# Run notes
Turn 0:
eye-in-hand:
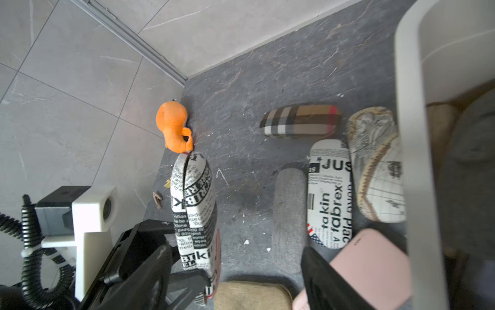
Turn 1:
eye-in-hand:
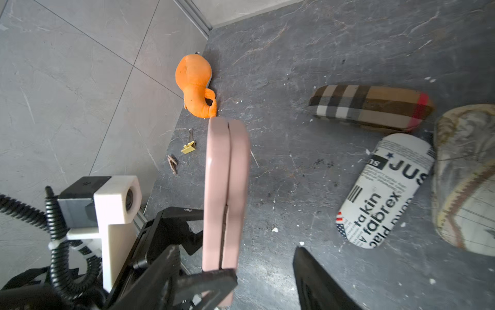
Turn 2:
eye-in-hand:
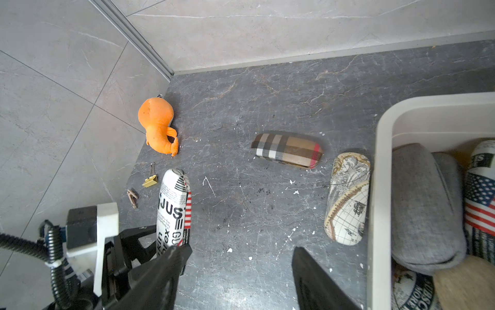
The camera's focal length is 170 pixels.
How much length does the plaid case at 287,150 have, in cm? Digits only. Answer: 15.7
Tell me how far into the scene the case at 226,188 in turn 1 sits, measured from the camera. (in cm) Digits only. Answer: 11.5
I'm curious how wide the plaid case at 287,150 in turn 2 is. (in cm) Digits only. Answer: 6.2
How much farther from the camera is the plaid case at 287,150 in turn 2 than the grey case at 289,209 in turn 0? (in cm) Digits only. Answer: 9.1
